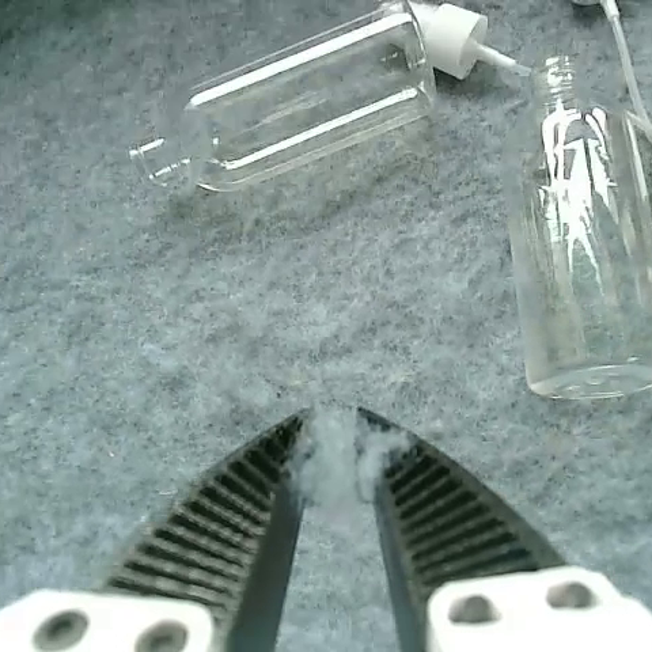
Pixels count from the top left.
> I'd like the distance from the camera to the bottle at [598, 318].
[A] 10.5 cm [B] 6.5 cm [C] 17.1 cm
C
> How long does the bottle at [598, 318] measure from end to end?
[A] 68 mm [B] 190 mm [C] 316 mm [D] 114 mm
D
